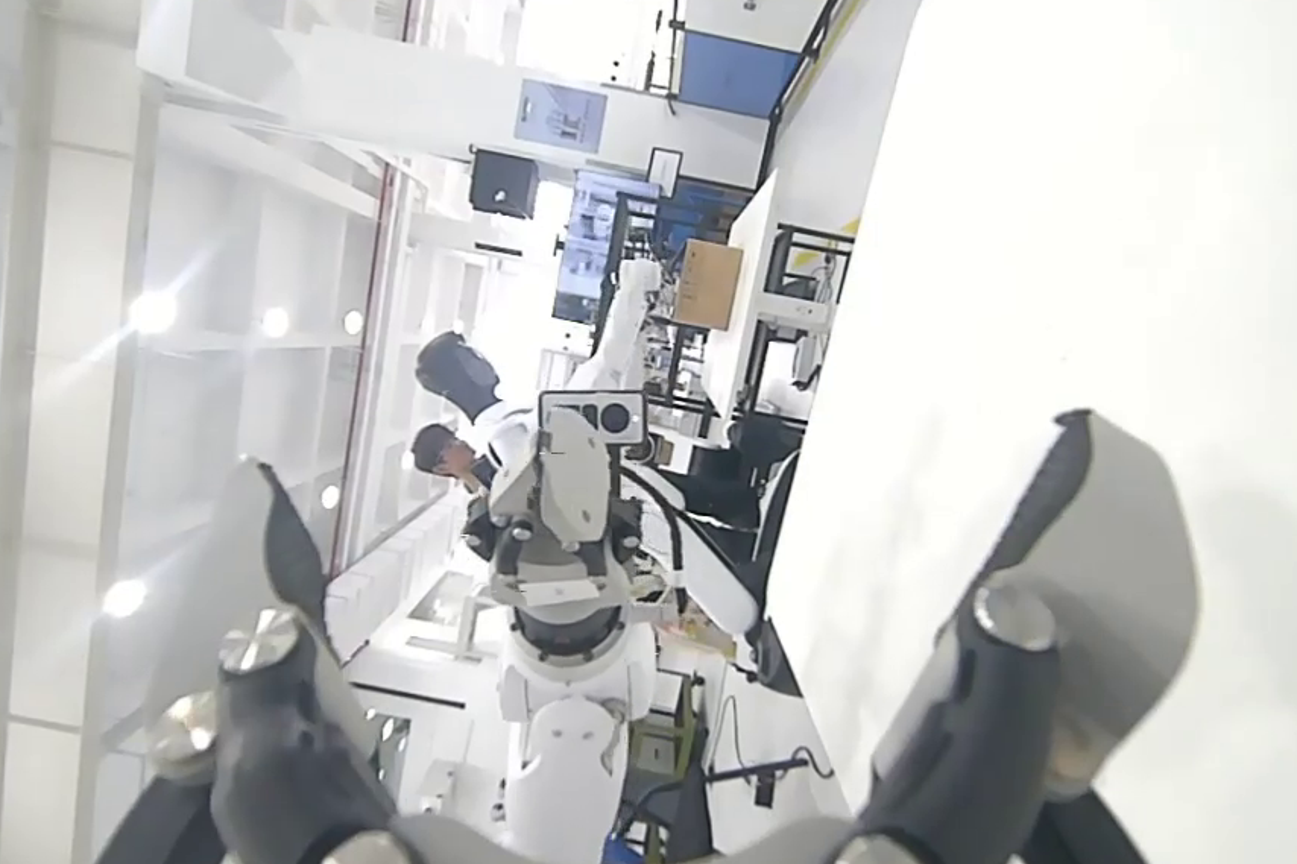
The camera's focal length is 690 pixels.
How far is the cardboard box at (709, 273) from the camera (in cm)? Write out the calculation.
Actual size ≈ 23.0 cm
Opposite edges: (700, 327), (715, 244)
Size in the image = sqrt((715 - 700)^2 + (327 - 244)^2) = 84 px
Distance = focal length * actual size / size in the image = 690 * 23.0 / 84 = 188.9 cm
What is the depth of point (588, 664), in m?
0.39
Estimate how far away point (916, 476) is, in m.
0.41
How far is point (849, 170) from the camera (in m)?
3.22
